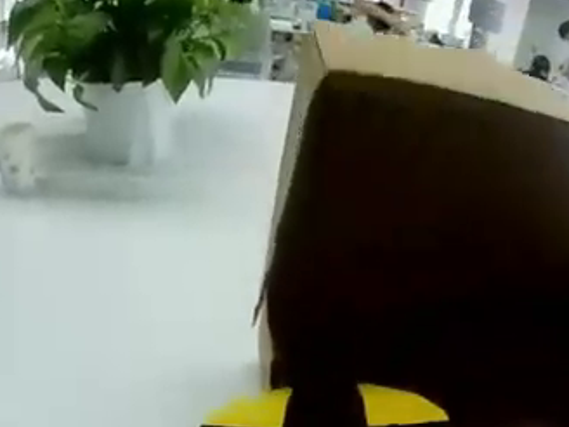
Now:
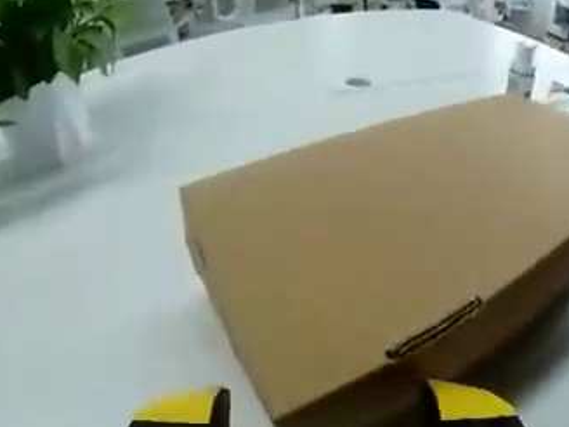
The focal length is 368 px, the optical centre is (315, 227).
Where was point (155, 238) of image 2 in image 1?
[205, 288]
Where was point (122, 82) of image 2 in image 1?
[212, 104]
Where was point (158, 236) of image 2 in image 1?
[209, 288]
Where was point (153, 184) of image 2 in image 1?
[216, 230]
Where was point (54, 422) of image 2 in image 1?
[53, 425]
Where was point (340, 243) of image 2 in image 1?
hidden
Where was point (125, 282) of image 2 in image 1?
[164, 320]
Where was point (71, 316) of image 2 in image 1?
[100, 331]
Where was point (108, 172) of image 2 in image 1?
[175, 196]
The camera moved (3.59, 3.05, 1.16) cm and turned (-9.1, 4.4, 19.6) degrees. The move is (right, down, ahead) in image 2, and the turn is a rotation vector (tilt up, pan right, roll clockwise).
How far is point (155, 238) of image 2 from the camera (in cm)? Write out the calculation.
In image 1: (205, 288)
Lens distortion: too large to triangulate
Depth ≈ 31.1 cm
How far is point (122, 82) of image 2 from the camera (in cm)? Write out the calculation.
In image 1: (212, 104)
Lens distortion: too large to triangulate
Depth ≈ 68.0 cm
